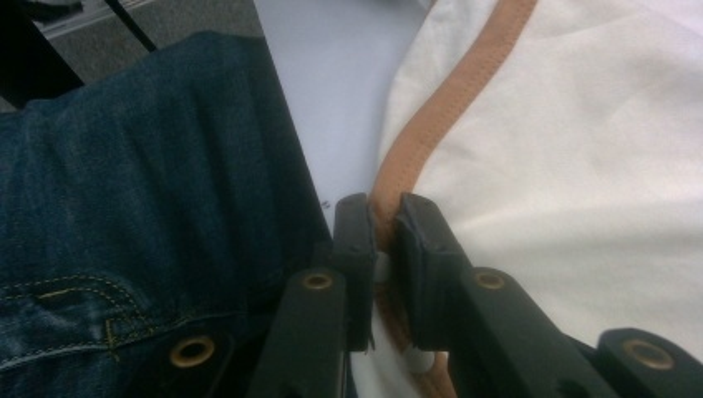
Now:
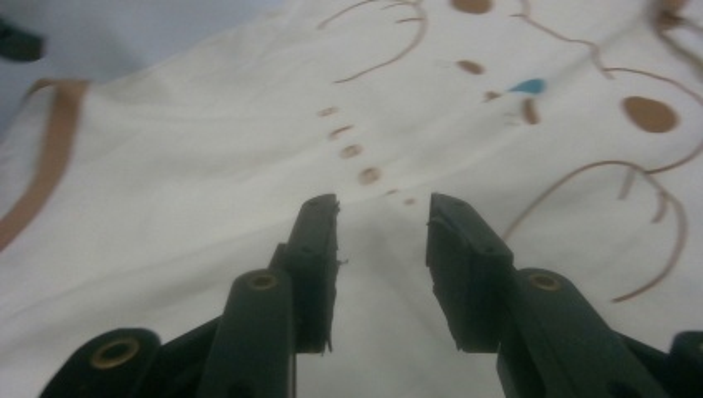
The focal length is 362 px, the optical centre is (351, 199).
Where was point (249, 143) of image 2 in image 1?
[641, 49]
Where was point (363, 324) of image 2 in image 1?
out of view
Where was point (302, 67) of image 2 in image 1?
out of view
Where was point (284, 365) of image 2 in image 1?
on the gripper
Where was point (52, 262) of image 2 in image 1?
[403, 113]
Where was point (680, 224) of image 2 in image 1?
out of view
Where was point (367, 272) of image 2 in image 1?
out of view
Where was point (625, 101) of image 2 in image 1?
out of view
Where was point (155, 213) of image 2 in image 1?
[522, 95]
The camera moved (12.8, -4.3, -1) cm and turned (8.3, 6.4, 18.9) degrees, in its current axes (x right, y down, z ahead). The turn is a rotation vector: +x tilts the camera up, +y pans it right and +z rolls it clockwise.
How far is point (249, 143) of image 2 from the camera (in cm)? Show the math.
In image 1: (641, 49)
Lens distortion: small
Corrected for the turn = (641, 49) rotated by (-8.3, -6.4, -18.9) degrees = (519, 47)
Parallax in x = 519 - 249 = 270 px
Pixels from centre = 519 - 351 = 168 px
Depth = (focal length * move right - pixels from centre * move ahead) / parallax = (362 * 12.8 - 168 * (-1)) / 270 = (4633.6 - (-168)) / 270 = 4801.6 / 270 = 17.8 cm
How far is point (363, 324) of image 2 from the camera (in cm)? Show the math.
In image 1: out of view, so can't triangulate
Depth ≈ 13.4 cm
